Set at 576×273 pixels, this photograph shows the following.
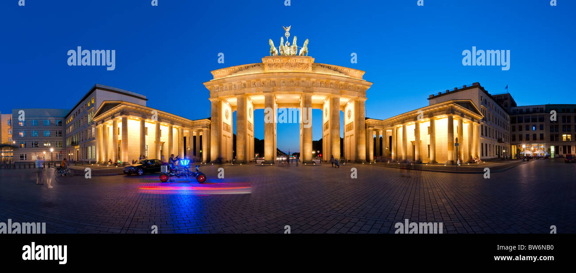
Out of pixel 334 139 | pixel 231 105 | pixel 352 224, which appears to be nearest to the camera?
pixel 352 224

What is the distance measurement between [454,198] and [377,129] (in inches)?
1543

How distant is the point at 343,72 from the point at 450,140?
65.0 feet

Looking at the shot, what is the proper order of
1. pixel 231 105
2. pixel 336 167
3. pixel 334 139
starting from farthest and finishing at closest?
pixel 231 105 → pixel 334 139 → pixel 336 167

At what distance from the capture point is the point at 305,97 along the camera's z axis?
34.0 meters

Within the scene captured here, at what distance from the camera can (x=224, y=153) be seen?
125 ft

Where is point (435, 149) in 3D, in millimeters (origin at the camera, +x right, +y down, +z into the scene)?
(23027, 2078, 32719)

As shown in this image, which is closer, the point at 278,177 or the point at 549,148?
the point at 278,177

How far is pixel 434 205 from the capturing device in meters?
6.70

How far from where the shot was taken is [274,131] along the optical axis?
3509 cm

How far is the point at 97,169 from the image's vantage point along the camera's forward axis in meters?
24.7

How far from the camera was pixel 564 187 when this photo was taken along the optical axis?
386 inches

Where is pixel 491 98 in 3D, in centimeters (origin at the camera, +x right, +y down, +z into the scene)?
(4708, -871, 4841)

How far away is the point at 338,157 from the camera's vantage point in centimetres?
3322

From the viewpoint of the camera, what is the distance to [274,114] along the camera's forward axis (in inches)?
1356

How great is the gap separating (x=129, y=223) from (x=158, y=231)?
3.80 ft

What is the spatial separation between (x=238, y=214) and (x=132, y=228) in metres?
2.33

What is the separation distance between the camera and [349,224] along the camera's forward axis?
188 inches

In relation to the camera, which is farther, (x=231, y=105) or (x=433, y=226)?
(x=231, y=105)

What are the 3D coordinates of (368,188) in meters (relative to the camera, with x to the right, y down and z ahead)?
(3.81, 2.46, 9.85)

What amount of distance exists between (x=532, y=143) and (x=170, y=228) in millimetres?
98040

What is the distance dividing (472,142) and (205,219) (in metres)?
46.6

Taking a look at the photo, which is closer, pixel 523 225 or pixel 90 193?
pixel 523 225
